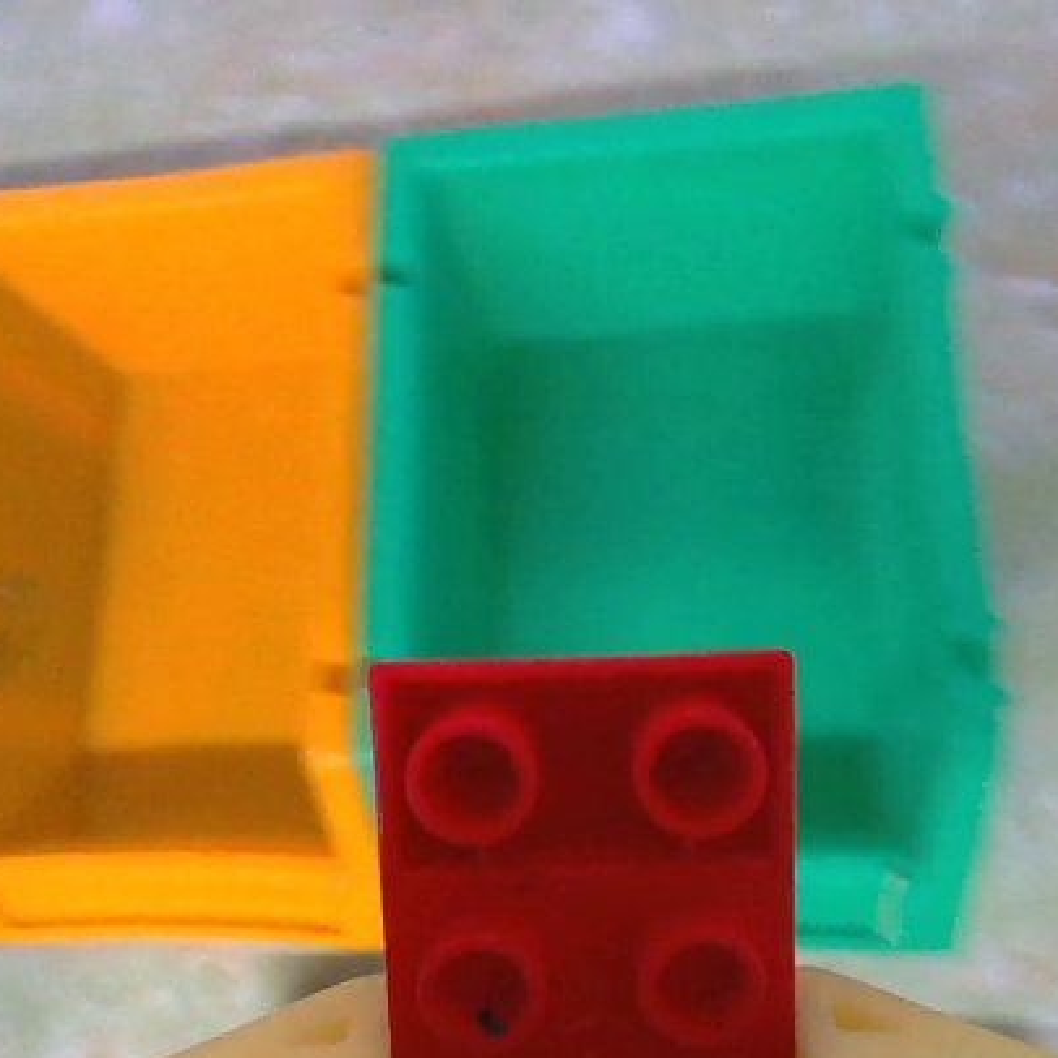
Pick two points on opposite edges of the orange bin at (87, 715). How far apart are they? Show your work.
True size ≈ 18.1 cm
Opposite edges: (89, 186), (97, 936)
Size in the image = √((97 − 89)² + (936 − 186)²) = 750 px
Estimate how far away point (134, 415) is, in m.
0.310
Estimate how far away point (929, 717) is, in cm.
19.6
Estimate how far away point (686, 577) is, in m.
0.274
